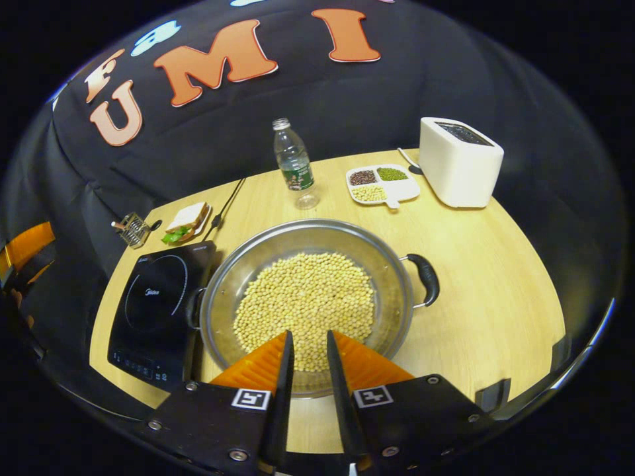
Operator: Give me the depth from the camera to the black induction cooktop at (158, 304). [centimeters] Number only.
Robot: 27.7
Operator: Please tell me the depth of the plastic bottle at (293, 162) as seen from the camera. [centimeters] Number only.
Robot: 37.3
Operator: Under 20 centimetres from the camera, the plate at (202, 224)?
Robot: No
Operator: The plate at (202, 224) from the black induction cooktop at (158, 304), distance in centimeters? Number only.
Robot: 27.5
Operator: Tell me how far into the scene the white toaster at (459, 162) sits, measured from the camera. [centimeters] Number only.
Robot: 29.1
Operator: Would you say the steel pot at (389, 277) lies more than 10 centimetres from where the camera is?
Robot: Yes
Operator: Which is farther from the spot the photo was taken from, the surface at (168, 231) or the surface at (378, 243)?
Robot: surface at (168, 231)
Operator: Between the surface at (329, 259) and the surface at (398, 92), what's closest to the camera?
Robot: surface at (329, 259)
